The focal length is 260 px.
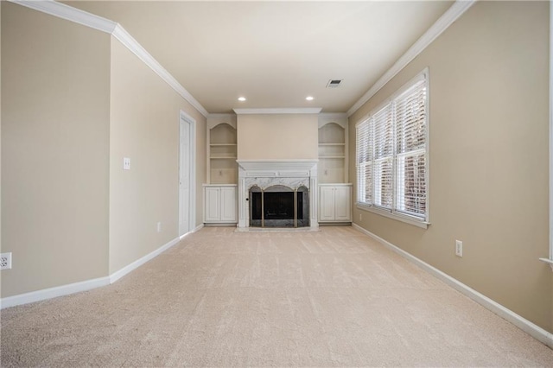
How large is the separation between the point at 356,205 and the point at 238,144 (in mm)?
2657

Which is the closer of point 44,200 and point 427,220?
point 44,200

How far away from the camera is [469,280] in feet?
6.86

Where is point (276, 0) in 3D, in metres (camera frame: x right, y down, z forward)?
(0.00, -1.47, 2.09)

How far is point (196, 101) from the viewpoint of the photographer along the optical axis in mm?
4777

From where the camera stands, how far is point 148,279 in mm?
2504

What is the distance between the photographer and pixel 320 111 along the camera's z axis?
18.2ft

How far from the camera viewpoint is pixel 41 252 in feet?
6.84

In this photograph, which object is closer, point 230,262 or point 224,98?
point 230,262

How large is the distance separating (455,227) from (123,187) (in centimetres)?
312

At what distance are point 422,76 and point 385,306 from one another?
7.54 ft

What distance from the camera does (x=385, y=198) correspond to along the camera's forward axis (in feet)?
12.5

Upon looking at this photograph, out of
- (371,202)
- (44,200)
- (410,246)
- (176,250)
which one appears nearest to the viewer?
(44,200)

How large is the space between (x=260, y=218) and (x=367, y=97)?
3.08 meters

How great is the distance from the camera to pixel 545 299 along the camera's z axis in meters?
1.50

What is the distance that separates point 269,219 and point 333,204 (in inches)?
54.7

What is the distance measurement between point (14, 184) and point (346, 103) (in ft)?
15.6

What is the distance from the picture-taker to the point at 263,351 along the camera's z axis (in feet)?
4.71

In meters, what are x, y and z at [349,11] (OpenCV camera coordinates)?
(0.63, -1.48, 2.24)

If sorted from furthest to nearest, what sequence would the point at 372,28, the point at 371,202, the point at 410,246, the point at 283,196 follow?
the point at 283,196 → the point at 371,202 → the point at 410,246 → the point at 372,28

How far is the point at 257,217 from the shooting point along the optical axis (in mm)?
5492

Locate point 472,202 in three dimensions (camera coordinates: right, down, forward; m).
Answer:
(1.55, 0.15, 2.07)

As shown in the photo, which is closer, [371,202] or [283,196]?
[371,202]
